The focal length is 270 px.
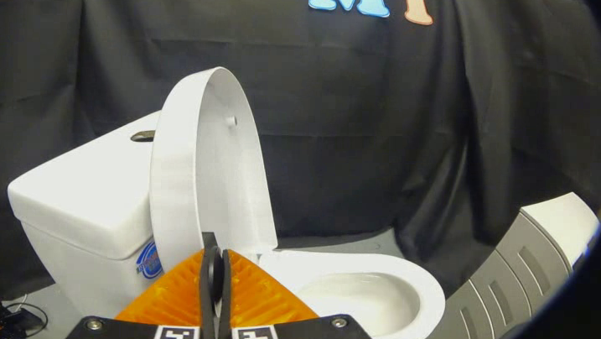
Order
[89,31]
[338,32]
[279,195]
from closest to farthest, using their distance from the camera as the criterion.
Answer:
[89,31] → [338,32] → [279,195]

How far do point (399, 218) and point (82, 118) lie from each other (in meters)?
1.700

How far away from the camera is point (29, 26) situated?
0.395 m

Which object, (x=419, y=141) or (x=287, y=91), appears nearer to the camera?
(x=287, y=91)

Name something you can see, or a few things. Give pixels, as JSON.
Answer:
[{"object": "white toilet lid", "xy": [202, 163]}]

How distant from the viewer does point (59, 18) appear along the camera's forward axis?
0.507 m

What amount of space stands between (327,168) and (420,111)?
1.854 feet

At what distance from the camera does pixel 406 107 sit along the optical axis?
1190 millimetres

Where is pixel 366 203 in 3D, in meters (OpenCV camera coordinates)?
(0.359, 0.210, 1.400)

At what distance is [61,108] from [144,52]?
40.8cm

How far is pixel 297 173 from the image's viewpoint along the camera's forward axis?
1.213 meters

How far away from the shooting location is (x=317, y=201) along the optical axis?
131.5cm

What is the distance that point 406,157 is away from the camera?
1.317 meters

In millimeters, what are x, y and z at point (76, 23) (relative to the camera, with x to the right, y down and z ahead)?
(-798, -616, 595)

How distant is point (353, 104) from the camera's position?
3.702 feet

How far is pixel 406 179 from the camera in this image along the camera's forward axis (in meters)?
1.380

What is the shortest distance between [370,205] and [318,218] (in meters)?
0.287

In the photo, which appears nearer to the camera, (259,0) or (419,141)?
(259,0)
